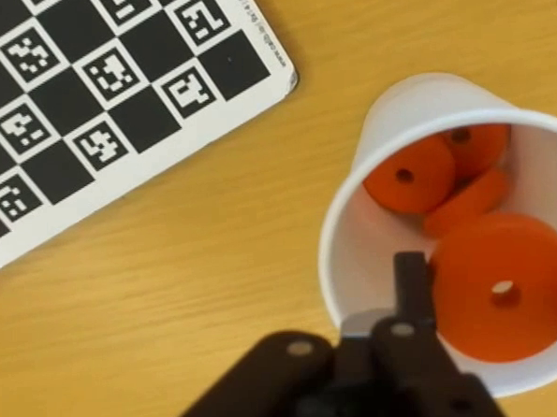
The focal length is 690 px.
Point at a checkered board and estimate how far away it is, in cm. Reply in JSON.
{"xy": [28, 47], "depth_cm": 24.5}
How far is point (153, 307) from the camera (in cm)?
30.4
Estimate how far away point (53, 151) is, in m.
0.260
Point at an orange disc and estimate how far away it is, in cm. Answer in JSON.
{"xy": [503, 259], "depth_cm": 16.2}
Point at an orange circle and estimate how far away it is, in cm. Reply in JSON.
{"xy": [477, 142], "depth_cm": 26.2}
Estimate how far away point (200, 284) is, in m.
0.301
